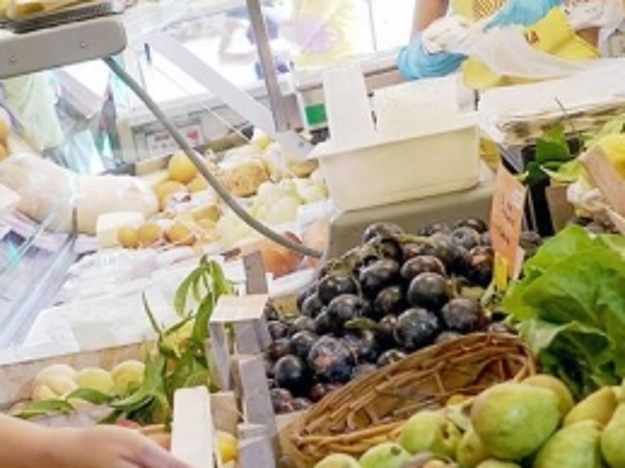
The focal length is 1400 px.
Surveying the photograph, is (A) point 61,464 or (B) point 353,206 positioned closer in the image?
(A) point 61,464

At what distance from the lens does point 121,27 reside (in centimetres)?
285

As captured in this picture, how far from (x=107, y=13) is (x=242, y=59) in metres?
3.26

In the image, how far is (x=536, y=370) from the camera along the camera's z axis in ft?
7.30

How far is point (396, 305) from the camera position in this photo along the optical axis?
2.84 meters

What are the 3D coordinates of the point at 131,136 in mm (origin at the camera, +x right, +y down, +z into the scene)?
(-720, -391, 5568)

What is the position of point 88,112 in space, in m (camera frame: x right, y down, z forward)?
(-0.80, -0.43, 4.95)

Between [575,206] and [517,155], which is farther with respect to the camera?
[517,155]

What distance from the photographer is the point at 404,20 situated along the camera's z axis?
23.6 feet

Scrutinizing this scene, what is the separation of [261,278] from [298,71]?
135 inches

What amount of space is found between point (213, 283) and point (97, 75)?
2.48 meters

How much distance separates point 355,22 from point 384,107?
11.0 feet

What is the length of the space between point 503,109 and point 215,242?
3.58 ft

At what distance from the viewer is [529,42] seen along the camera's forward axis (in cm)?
458

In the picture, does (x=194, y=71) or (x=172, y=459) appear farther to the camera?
(x=194, y=71)

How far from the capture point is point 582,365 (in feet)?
7.06

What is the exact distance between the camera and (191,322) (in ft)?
9.27

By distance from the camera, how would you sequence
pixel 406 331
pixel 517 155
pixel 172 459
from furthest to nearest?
pixel 517 155 > pixel 406 331 > pixel 172 459

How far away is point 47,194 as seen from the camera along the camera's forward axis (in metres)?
4.27

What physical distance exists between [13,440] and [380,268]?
136 centimetres

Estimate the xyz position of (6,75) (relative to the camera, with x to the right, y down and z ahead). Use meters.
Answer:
(-0.63, -0.33, 2.86)

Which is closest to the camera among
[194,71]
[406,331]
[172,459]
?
[172,459]

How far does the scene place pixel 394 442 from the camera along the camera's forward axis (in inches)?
82.2
